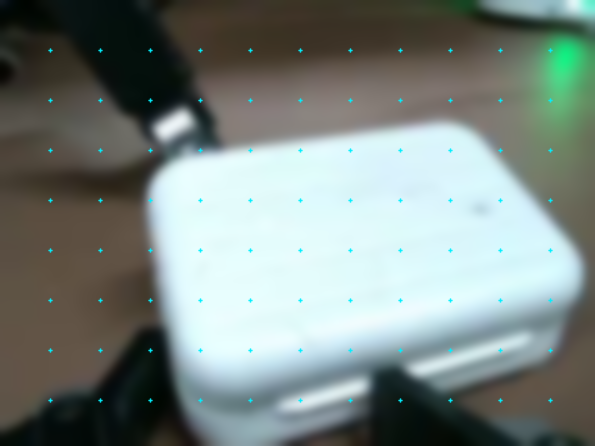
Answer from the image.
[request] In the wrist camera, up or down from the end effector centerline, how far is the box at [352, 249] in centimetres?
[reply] Up by 3.2 cm.
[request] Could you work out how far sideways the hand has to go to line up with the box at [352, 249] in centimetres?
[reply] Right by 1.9 cm.
